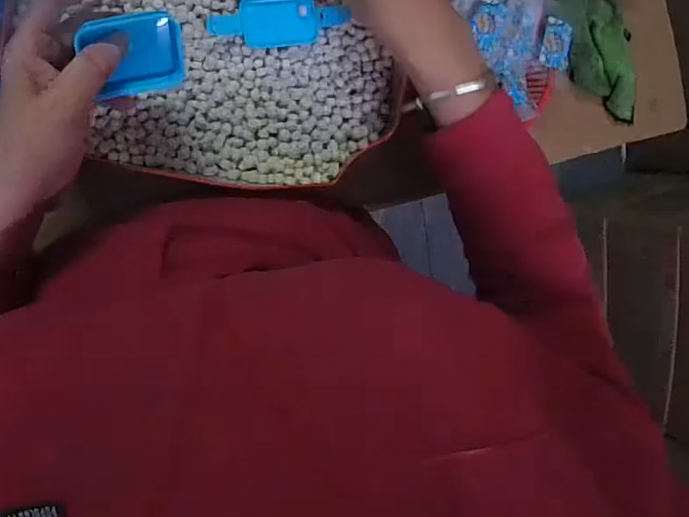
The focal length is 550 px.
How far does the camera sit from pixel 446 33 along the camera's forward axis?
12.07 inches

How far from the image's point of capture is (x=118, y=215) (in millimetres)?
380

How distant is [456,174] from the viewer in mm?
342

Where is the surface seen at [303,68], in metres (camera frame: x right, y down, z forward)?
(-0.027, -0.138, 0.380)

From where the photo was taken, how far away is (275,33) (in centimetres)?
37.0

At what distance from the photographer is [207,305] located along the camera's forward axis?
0.248m

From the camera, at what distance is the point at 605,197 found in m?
1.207

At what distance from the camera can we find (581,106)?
49.2 cm

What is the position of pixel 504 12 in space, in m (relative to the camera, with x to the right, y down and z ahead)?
(0.143, -0.196, 0.409)

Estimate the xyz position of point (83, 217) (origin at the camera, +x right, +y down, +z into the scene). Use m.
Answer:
(-0.195, -0.027, 0.373)

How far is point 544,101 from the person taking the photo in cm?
42.8

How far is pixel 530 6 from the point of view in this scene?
41.1 centimetres
